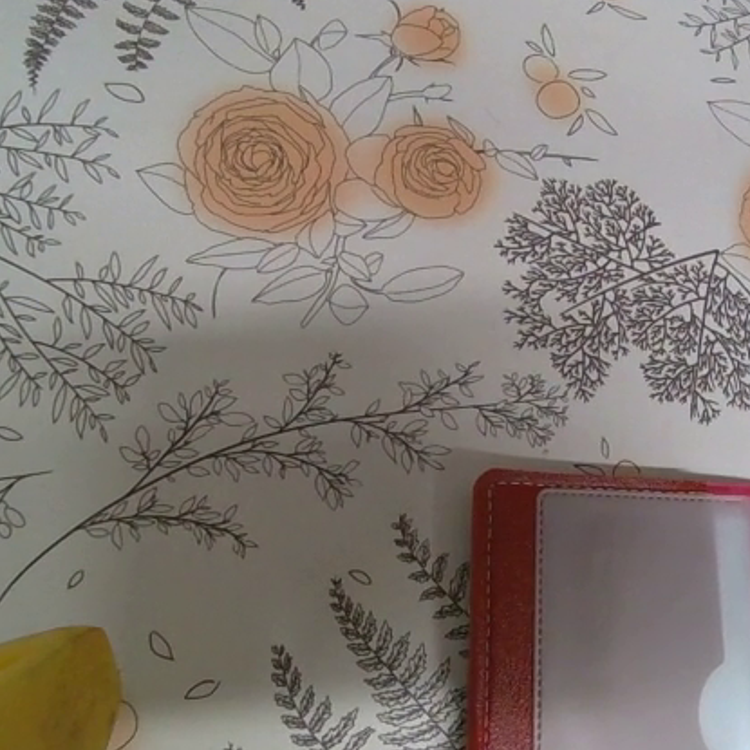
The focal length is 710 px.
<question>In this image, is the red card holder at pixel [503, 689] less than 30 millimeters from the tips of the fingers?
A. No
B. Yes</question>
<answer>A</answer>
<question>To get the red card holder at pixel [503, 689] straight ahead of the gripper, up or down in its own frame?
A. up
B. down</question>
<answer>B</answer>
